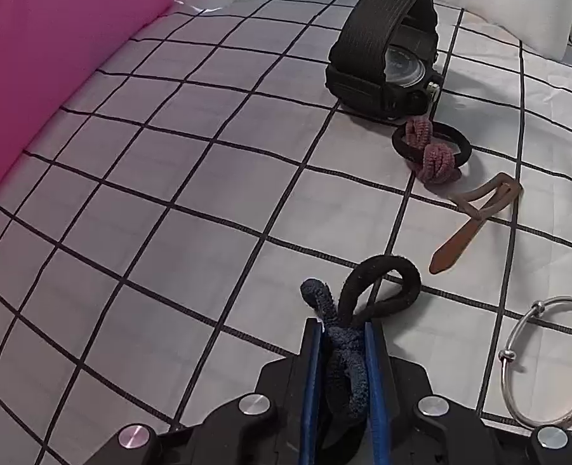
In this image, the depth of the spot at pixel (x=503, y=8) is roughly 7.9 inches.
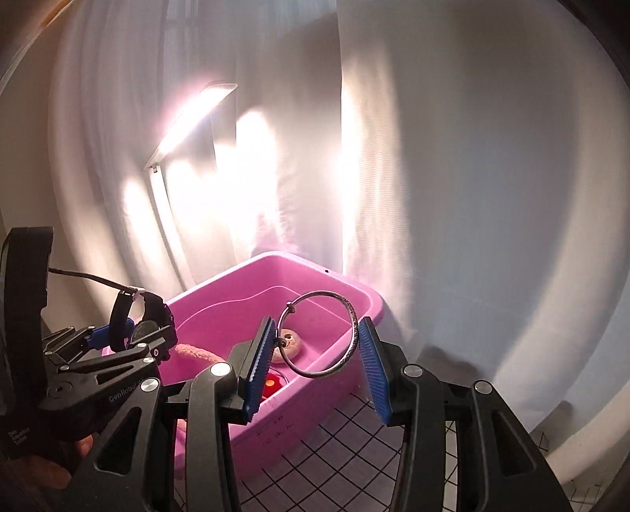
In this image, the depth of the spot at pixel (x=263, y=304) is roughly 17.4 inches.
